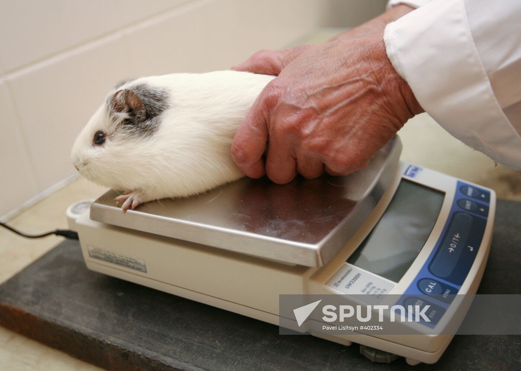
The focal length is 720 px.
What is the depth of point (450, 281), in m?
0.47
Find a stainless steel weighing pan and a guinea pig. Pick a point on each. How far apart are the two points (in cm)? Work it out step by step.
Stainless steel weighing pan: at (267, 213), depth ~ 49.1 cm
Guinea pig: at (166, 135), depth ~ 50.4 cm
Difference across the image ~ 8.8 cm
Depth difference = 50.4 - 49.1 = 1.3 cm
Straight-line distance = sqrt(difference across the image**2 + depth difference**2) = sqrt(8.8**2 + 1.3**2) = 8.9 cm
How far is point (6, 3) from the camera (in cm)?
61.6
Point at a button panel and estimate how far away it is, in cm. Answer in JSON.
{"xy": [451, 252], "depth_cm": 49.3}
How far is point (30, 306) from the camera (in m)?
0.54
